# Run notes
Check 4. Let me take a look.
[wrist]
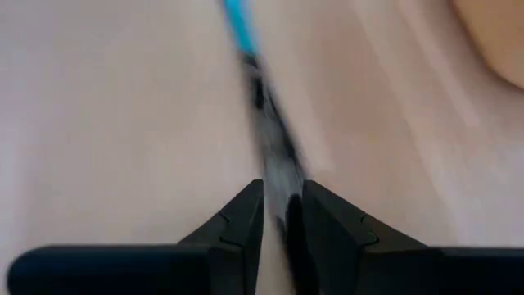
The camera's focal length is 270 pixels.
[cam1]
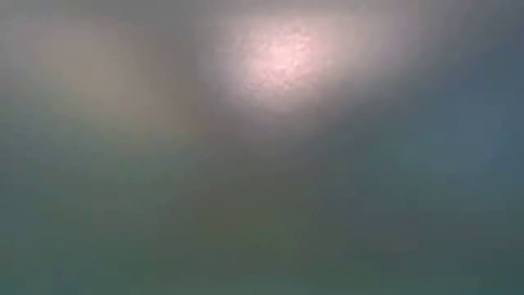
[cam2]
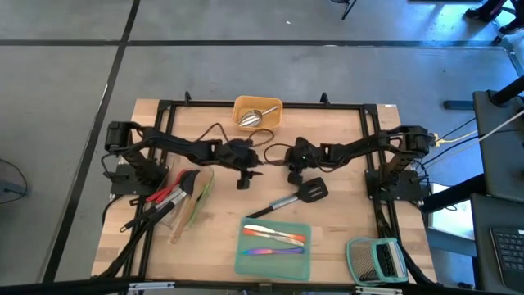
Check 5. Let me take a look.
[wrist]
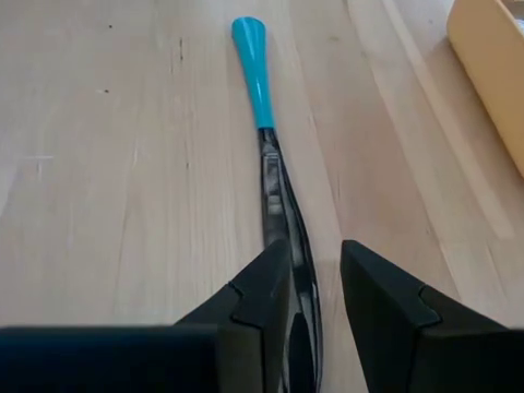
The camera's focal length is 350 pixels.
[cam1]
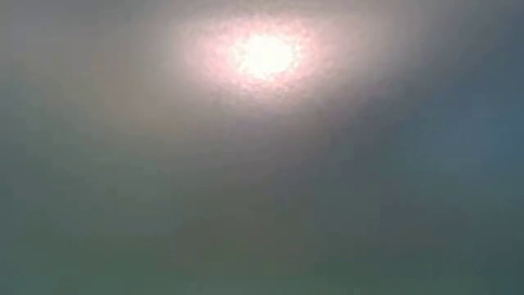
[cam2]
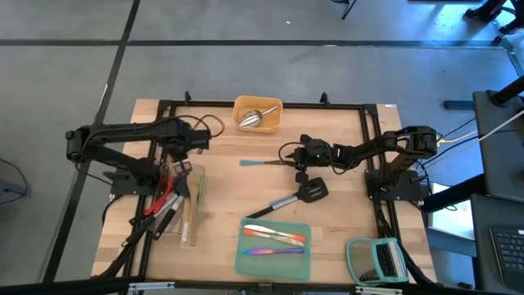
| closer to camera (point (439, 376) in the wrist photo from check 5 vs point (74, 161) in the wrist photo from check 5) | point (439, 376) in the wrist photo from check 5 |
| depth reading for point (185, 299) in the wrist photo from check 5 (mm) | 137 |
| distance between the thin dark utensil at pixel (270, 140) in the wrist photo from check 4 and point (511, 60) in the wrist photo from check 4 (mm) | 144 |
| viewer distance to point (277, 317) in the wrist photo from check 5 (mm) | 75 |
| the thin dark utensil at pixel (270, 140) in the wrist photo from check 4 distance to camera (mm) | 131 |
